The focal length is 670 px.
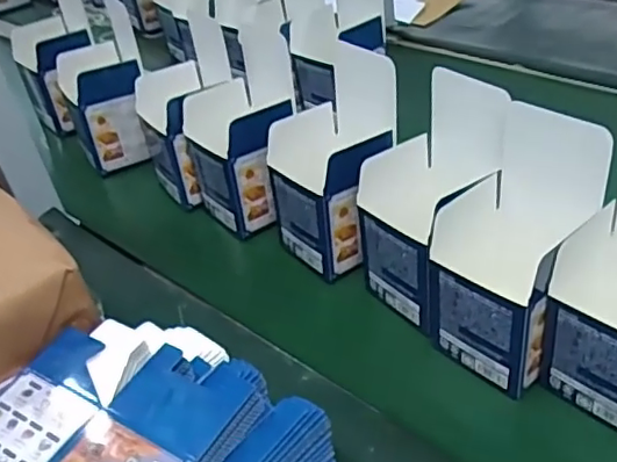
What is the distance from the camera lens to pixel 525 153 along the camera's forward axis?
46.8 centimetres

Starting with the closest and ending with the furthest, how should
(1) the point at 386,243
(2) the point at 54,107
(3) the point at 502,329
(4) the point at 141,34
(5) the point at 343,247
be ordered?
(3) the point at 502,329 → (1) the point at 386,243 → (5) the point at 343,247 → (2) the point at 54,107 → (4) the point at 141,34

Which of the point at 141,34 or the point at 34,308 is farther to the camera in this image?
the point at 141,34

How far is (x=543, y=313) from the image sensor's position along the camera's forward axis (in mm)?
440

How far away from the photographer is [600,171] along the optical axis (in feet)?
1.388

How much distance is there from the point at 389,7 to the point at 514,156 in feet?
1.813

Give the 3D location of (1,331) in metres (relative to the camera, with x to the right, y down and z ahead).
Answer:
(-0.202, 0.066, 0.453)

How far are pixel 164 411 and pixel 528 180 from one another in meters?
0.294

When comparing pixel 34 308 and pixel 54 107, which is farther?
pixel 54 107

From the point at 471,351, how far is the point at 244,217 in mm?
261

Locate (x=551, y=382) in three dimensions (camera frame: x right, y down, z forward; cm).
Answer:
(17.2, 10.8, 46.4)

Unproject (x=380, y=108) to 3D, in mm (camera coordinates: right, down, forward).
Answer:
(61, -103, 557)

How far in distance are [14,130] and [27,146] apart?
0.067ft

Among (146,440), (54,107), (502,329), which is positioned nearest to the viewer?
(146,440)

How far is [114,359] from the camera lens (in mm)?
455

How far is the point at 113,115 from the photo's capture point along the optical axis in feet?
2.465

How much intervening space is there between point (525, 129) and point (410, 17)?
1.949 ft

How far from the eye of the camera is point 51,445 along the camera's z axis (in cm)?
41.2

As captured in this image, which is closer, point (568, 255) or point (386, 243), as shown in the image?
point (568, 255)

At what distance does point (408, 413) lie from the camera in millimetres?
518

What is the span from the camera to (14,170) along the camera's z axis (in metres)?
0.668

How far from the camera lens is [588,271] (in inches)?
16.76
